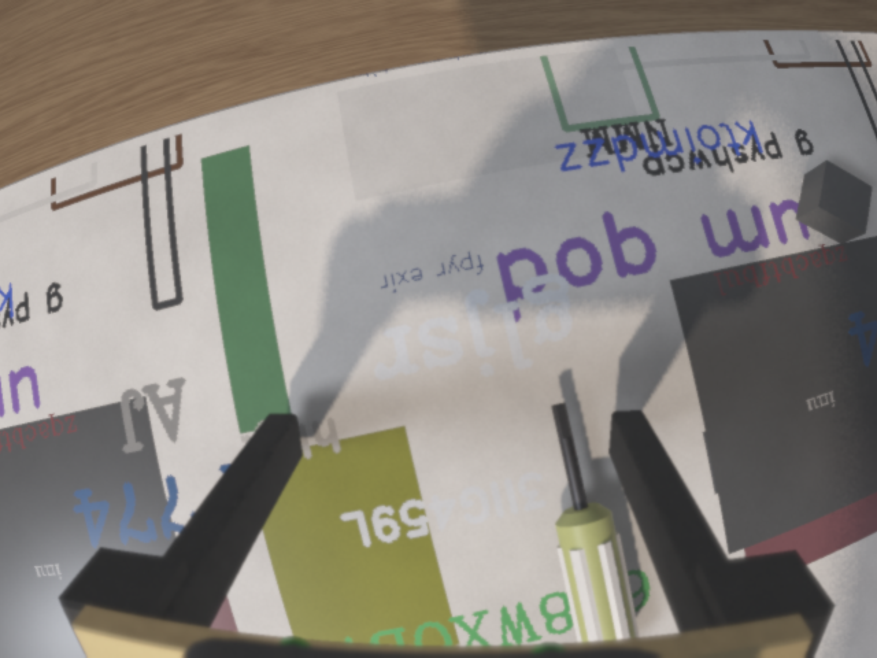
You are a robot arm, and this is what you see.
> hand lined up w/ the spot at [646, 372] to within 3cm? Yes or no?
no
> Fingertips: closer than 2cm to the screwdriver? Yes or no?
no
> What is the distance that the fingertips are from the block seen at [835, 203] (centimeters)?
14.9cm
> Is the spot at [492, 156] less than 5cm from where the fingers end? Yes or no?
no
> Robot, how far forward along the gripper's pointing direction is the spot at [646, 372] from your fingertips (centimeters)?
2.1cm
